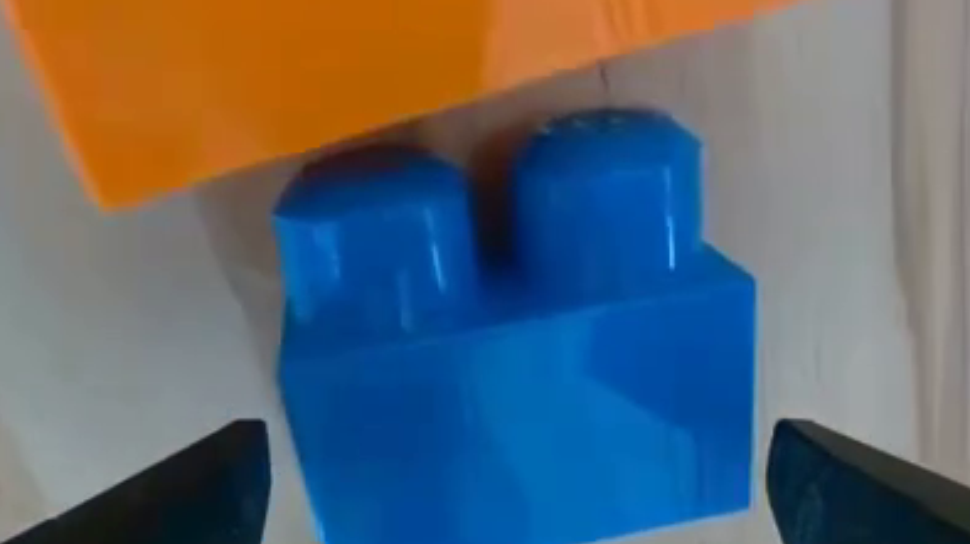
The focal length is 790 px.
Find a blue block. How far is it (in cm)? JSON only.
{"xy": [518, 387], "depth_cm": 10.3}
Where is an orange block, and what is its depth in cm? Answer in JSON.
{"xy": [259, 11], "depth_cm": 8.0}
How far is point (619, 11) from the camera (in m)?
0.085
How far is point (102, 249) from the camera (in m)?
0.120
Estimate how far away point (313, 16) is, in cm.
8.1
